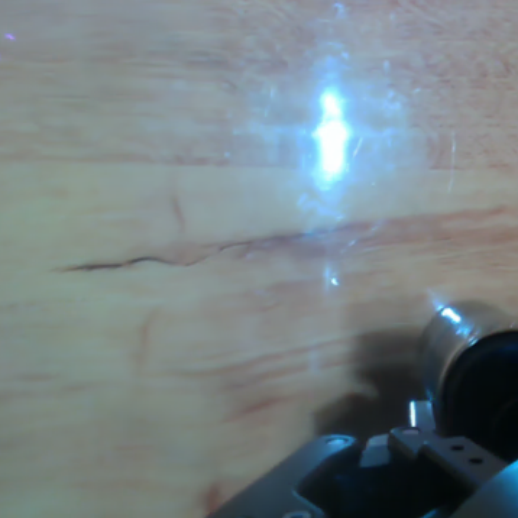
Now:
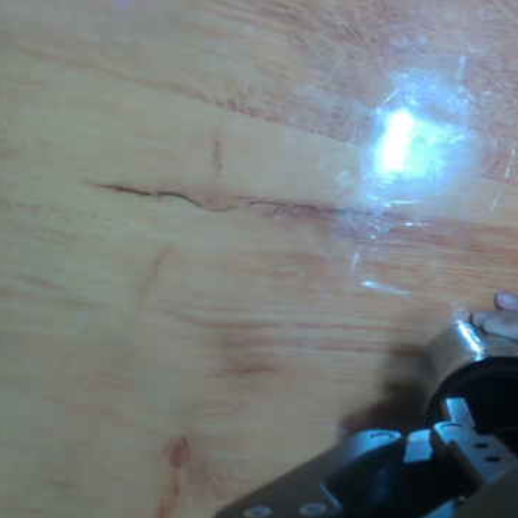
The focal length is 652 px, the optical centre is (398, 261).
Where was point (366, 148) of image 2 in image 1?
[318, 169]
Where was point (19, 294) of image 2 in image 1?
[18, 392]
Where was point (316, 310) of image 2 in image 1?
[309, 332]
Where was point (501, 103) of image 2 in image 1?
[431, 97]
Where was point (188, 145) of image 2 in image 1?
[146, 208]
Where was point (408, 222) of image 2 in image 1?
[373, 228]
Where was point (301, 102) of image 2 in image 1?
[244, 141]
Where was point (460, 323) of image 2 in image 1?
[444, 310]
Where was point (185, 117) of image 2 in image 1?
[137, 183]
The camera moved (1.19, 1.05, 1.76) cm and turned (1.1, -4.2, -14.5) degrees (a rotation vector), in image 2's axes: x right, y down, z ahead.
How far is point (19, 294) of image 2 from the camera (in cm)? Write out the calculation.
In image 1: (18, 392)
Lens distortion: small
With the camera's turn undone = (18, 392) rotated by (-1.1, 4.2, 14.5) degrees = (57, 310)
Disparity in x = 57 - 19 = 38 px
Pixels from centre = 57 - 398 = -341 px
Depth = (focal length × move right - pixels from centre × move ahead) / disparity = (652 × 1.19 - (-341) × 1.76) / 38 = (775.88 - (-600.16)) / 38 = 1376.04 / 38 = 36.2 cm
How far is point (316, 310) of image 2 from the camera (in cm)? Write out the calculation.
In image 1: (309, 332)
Lens distortion: small
With the camera's turn undone = (309, 332) rotated by (-1.1, 4.2, 14.5) degrees = (340, 326)
Disparity in x = 340 - 316 = 24 px
Pixels from centre = 340 - 398 = -58 px
Depth = (focal length × move right - pixels from centre × move ahead) / disparity = (652 × 1.19 - (-58) × 1.76) / 24 = (775.88 - (-102.08)) / 24 = 877.96 / 24 = 36.6 cm
